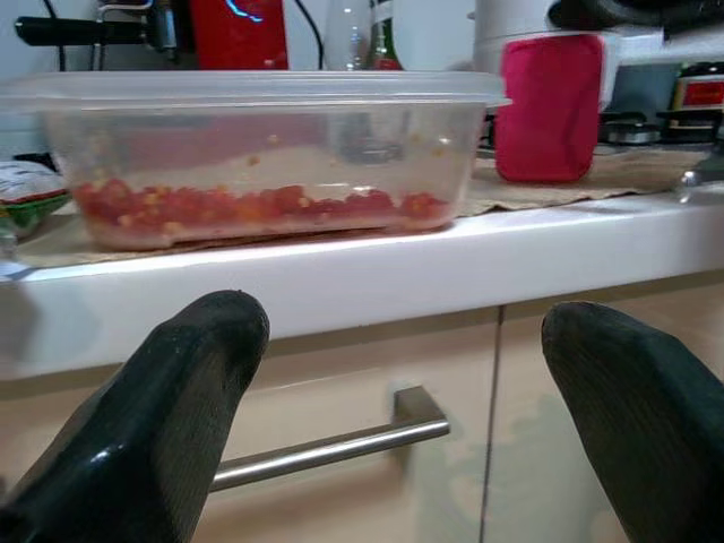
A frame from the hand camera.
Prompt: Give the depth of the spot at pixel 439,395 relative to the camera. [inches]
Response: Approx. 9.8 in.

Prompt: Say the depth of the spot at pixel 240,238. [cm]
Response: Approx. 18.4 cm.

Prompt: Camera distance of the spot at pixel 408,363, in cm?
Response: Approx. 23.2 cm.

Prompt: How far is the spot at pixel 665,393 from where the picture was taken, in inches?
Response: Approx. 2.5 in.

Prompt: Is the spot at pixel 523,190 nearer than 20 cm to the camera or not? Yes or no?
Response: No.

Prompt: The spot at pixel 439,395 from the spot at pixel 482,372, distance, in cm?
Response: Approx. 2.7 cm.

